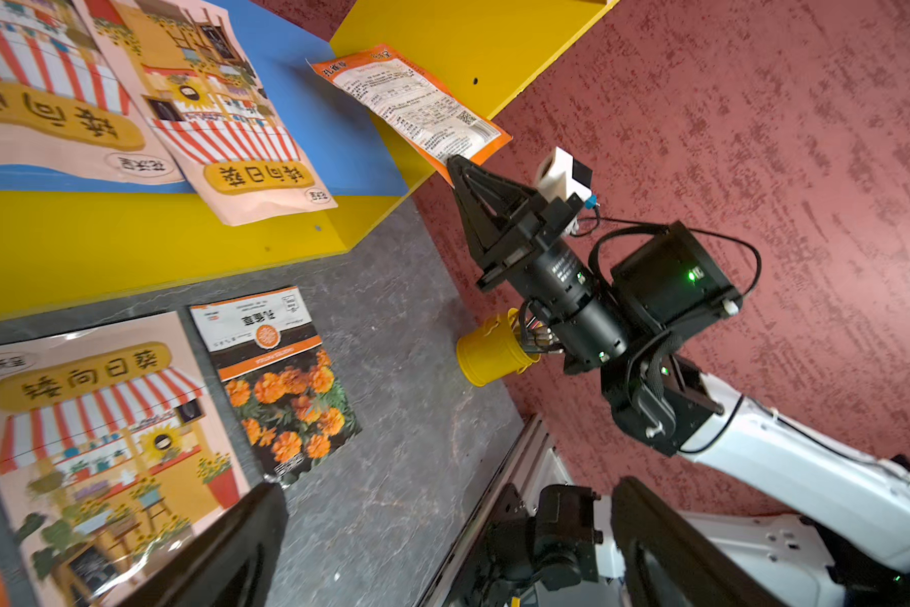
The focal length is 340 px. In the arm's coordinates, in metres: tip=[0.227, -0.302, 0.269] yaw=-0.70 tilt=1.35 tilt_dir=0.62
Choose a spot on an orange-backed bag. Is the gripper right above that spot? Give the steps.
Orange-backed bag: pixel (398, 90)
Going straight down, the gripper lands at: (148, 587)
Gap right in the picture ≈ -0.032 m (measured parallel to the ground, though from here the point appears right of the landing spot)
Gap up in the picture ≈ 0.333 m
Picture right, in the arm's axes = (cos(yaw), sin(yaw)) = (cos(-0.70), sin(-0.70)) = (0.765, -0.644)
Picture up, in the arm's axes = (-sin(yaw), cos(yaw)) = (0.644, 0.765)
Move = gap right · picture right + gap up · picture up = -0.032 · (0.765, -0.644) + 0.333 · (0.644, 0.765) = (0.190, 0.275) m
Target = tip + move = (0.227, -0.302) + (0.190, 0.275) = (0.417, -0.027) m
Distance to move = √(0.190² + 0.275²) = 0.334 m
Lined up (within 0.02 m)? 0.334 ≥ 0.02, so no
